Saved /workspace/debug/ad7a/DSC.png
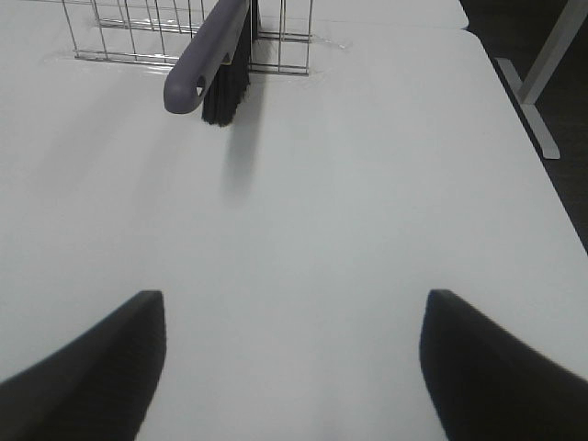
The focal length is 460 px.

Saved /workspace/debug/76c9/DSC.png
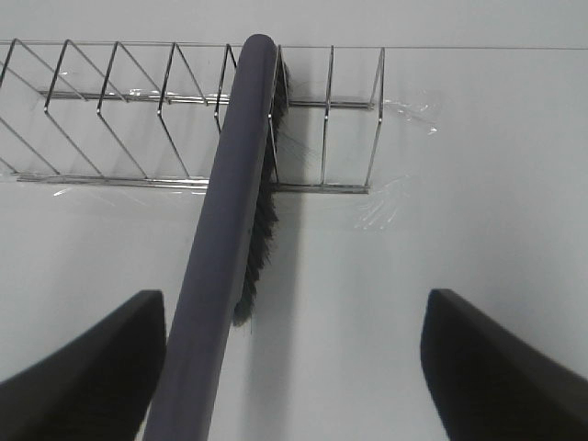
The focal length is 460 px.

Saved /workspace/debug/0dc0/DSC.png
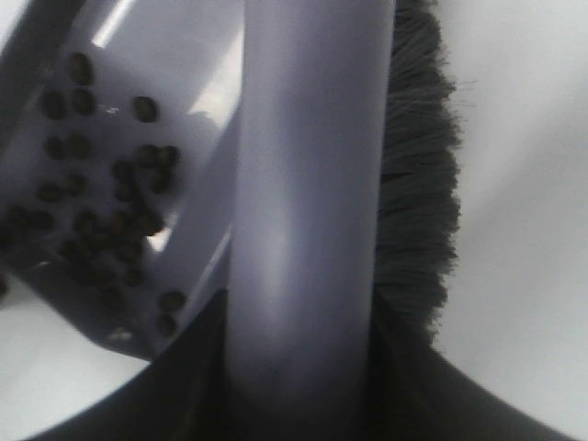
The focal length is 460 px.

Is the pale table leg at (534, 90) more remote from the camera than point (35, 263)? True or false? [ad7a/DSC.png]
True.

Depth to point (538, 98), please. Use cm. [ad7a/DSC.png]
186.5 centimeters.

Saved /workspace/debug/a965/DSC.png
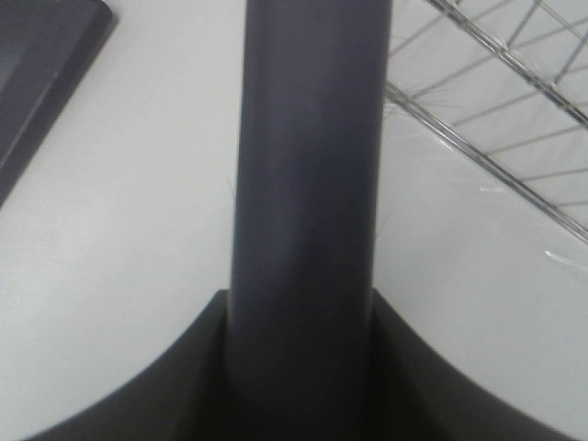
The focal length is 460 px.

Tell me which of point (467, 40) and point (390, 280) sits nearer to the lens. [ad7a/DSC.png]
Point (390, 280).

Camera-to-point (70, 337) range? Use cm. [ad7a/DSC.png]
35.3 centimeters.

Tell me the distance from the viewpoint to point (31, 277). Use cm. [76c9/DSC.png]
36.9 centimeters.

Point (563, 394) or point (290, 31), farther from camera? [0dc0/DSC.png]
Point (563, 394).

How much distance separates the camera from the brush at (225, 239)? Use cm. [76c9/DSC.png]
25.2 centimeters.

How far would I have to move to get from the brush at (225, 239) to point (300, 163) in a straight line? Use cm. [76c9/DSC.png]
16.0 centimeters.

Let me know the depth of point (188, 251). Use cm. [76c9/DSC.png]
37.4 centimeters.

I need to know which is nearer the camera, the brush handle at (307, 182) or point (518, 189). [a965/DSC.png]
The brush handle at (307, 182).

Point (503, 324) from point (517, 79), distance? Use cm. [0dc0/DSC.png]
8.4 centimeters.

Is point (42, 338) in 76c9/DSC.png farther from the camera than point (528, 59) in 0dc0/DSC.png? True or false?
True.

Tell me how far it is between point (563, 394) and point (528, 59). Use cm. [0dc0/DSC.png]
11.4 centimeters.

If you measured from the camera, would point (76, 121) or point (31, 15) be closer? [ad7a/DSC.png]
Point (76, 121).

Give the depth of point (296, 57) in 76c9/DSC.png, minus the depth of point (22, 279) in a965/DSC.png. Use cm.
14.5 centimeters.

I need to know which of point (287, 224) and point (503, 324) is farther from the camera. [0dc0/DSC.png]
Point (503, 324).

